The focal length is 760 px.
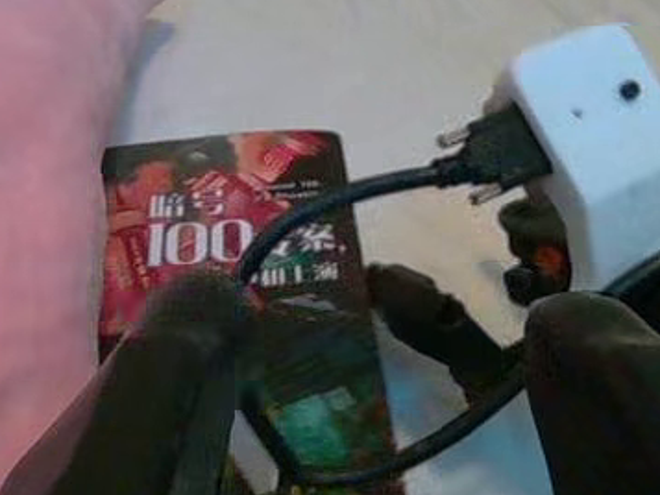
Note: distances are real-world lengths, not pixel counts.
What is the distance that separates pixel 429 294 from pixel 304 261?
0.154 ft

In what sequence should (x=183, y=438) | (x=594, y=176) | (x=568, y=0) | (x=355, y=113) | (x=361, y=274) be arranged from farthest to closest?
(x=568, y=0), (x=355, y=113), (x=361, y=274), (x=594, y=176), (x=183, y=438)

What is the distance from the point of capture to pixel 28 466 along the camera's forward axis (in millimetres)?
67

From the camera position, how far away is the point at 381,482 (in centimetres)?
22.2

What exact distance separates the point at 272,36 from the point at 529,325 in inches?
16.01

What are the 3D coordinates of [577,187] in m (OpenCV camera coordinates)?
(0.064, -0.015, 0.195)

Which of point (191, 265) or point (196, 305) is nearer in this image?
point (196, 305)

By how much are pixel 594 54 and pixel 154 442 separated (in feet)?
0.591

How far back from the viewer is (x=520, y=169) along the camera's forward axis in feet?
0.650

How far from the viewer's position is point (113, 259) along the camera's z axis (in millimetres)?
278

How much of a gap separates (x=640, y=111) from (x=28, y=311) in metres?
0.167

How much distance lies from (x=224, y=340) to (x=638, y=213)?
0.150 m

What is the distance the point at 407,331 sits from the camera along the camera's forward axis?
26.2cm

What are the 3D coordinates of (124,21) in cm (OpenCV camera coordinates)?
(-8.5, -9.3, 30.8)

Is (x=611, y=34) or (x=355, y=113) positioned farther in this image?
(x=355, y=113)

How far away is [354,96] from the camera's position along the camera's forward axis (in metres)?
0.435

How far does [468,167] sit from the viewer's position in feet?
0.649

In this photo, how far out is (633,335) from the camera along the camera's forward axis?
8.2 cm

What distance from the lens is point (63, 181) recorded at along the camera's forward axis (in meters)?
0.217

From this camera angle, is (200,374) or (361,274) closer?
(200,374)

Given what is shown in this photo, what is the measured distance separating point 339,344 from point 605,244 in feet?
0.307

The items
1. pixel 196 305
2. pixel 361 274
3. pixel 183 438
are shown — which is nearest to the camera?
pixel 183 438

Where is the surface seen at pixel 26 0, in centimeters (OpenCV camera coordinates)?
(-10.0, -8.2, 24.7)
